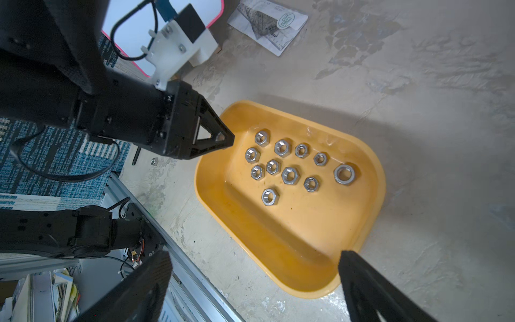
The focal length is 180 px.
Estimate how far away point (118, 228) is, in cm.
40.0
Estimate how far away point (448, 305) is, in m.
0.167
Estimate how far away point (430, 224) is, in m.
0.185
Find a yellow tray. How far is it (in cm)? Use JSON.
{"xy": [294, 235], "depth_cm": 25.6}
